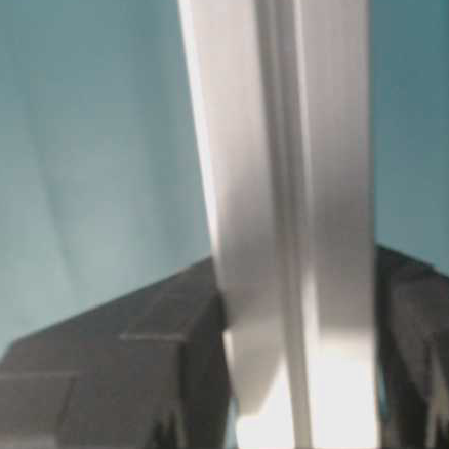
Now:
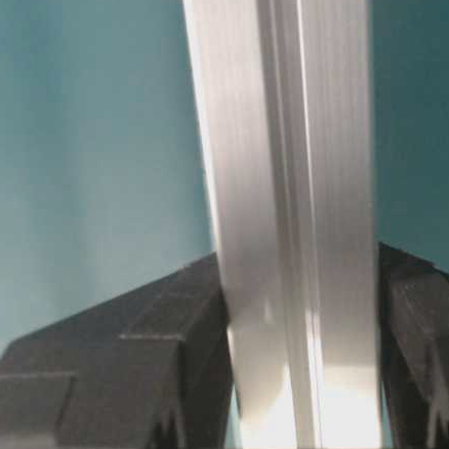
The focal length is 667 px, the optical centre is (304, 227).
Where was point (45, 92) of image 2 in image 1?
[150, 32]
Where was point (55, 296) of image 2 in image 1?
[154, 166]
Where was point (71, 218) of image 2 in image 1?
[164, 114]
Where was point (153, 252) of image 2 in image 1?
hidden
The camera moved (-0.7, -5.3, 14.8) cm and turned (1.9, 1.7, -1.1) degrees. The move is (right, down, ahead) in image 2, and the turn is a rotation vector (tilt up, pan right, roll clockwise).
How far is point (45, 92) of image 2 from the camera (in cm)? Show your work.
Match in image 1: (150, 32)
Lens distortion: small
Without the rotation = (150, 32) rotated by (-1.9, -1.7, 1.1) degrees = (134, 51)
Shift in x = 134 - 45 = 89 px
Pixels from centre = 134 - 304 = -170 px
Depth = (focal length * move right - pixels from centre * move ahead) / shift = (667 * (-0.7) - (-170) * 14.8) / 89 = (-466.9 - (-2516)) / 89 = 2049.1 / 89 = 23.0 cm
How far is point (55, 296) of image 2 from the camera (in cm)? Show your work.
Match in image 1: (154, 166)
Lens distortion: small
Without the rotation = (154, 166) rotated by (-1.9, -1.7, 1.1) degrees = (134, 185)
Shift in y = 185 - 296 = -111 px
Pixels from centre = 185 - 227 = -42 px
Depth = (focal length * move down - pixels from centre * move ahead) / shift = (667 * (-5.3) - (-42) * 14.8) / (-111) = (-3535.1 - (-621.6)) / (-111) = -2913.5 / (-111) = 26.2 cm
